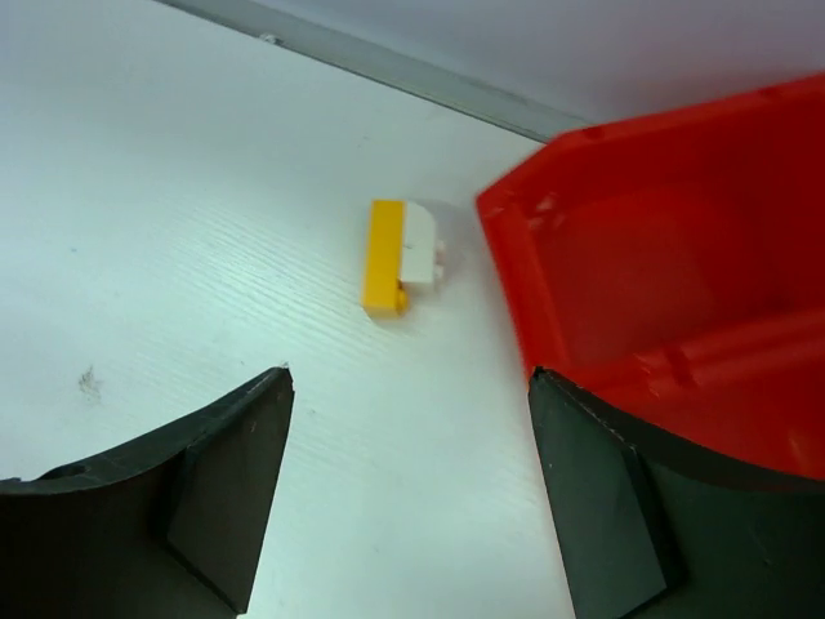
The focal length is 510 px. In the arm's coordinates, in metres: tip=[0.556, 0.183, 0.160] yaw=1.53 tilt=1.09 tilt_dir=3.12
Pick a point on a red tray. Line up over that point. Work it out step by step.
Red tray: at (658, 244)
Spot straight below the gripper: (419, 405)
Offset right in the picture ≈ 0.146 m
Offset up in the picture ≈ 0.096 m
Picture right, in the arm's axes = (cos(yaw), sin(yaw)) = (cos(1.53), sin(1.53)) = (0.041, 0.999)
Picture up, in the arm's axes = (-sin(yaw), cos(yaw)) = (-0.999, 0.041)
Move = offset right × picture right + offset up × picture up = 0.146 × (0.041, 0.999) + 0.096 × (-0.999, 0.041) = (-0.090, 0.150) m
Goal = tip + move = (0.556, 0.183) + (-0.090, 0.150) = (0.466, 0.333) m
Distance to move = √((-0.090)² + 0.150²) = 0.175 m
Lined up before moving (within 0.02 m)? 0.175 ≥ 0.02, so no
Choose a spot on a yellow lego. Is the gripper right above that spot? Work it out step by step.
Yellow lego: at (384, 299)
Spot straight below the gripper: (419, 405)
Offset right in the picture ≈ -0.018 m
Offset up in the picture ≈ 0.055 m
Picture right, in the arm's axes = (cos(yaw), sin(yaw)) = (cos(1.53), sin(1.53)) = (0.041, 0.999)
Picture up, in the arm's axes = (-sin(yaw), cos(yaw)) = (-0.999, 0.041)
Move = offset right × picture right + offset up × picture up = -0.018 × (0.041, 0.999) + 0.055 × (-0.999, 0.041) = (-0.056, -0.016) m
Goal = tip + move = (0.556, 0.183) + (-0.056, -0.016) = (0.500, 0.167) m
Distance to move = √((-0.056)² + (-0.016)²) = 0.058 m
Lined up (within 0.02 m)? 0.058 ≥ 0.02, so no
